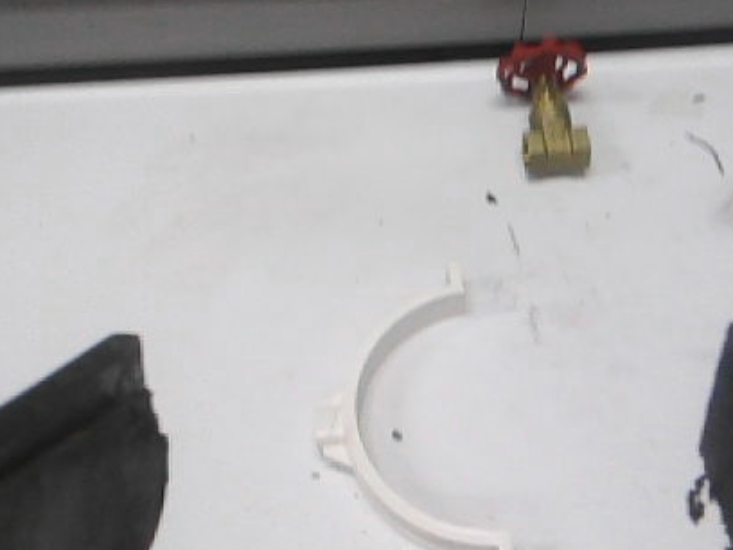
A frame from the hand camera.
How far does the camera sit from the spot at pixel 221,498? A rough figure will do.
38 centimetres

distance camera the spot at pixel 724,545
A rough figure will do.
35 centimetres

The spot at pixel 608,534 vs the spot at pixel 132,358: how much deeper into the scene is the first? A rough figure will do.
25 centimetres

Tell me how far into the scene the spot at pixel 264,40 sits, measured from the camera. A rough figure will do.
52 centimetres

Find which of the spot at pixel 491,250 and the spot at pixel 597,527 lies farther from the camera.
The spot at pixel 491,250

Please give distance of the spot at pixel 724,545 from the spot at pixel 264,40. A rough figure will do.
36 centimetres

